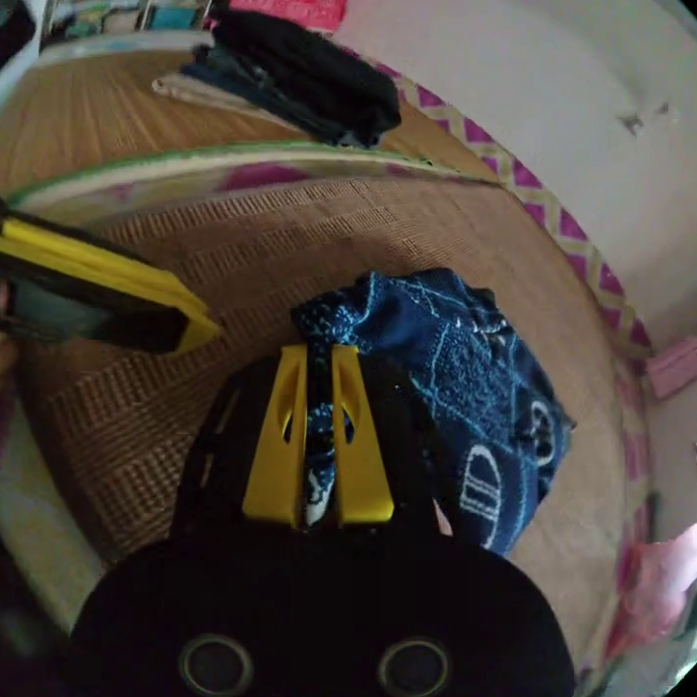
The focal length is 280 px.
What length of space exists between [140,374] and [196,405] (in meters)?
0.055

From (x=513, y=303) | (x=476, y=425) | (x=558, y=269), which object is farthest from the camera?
(x=558, y=269)

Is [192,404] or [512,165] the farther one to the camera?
[512,165]

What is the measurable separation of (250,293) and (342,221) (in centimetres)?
21.4

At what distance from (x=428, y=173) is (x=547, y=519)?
913 millimetres

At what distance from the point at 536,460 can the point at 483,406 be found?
0.358 feet

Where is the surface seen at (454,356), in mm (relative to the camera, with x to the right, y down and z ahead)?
(122, 9, 307)

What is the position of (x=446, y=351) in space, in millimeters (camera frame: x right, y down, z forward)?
(111, 4, 303)

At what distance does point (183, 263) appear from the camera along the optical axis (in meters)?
0.251

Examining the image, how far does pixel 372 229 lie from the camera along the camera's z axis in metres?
0.435

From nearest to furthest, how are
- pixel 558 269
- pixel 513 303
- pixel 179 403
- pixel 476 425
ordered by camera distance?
pixel 179 403 < pixel 476 425 < pixel 513 303 < pixel 558 269

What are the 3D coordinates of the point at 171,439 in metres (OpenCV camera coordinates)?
(-0.137, 0.072, 0.182)

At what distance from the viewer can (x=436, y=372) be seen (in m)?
0.281

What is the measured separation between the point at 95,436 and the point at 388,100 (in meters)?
0.706

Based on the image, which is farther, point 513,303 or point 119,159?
point 513,303

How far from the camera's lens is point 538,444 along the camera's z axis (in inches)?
12.22

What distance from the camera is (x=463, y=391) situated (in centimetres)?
28.9

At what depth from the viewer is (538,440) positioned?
31.4cm

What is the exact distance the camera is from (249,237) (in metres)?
0.306

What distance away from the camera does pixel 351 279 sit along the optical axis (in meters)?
0.348

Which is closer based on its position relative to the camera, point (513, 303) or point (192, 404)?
point (192, 404)

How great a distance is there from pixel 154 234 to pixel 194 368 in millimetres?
171

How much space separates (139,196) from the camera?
0.256 m
